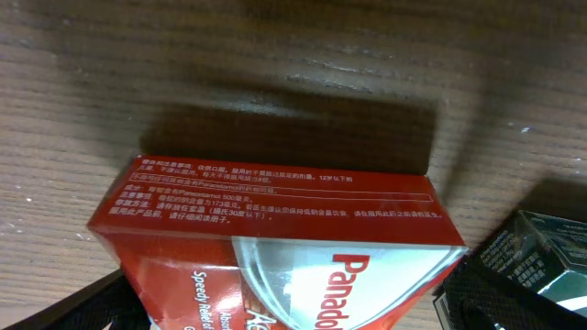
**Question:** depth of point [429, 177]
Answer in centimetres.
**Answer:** 9.2 cm

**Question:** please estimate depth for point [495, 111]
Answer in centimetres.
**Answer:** 7.8 cm

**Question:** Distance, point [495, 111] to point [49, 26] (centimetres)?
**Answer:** 10.9 cm

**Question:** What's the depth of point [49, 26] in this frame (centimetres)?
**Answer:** 6.6 cm

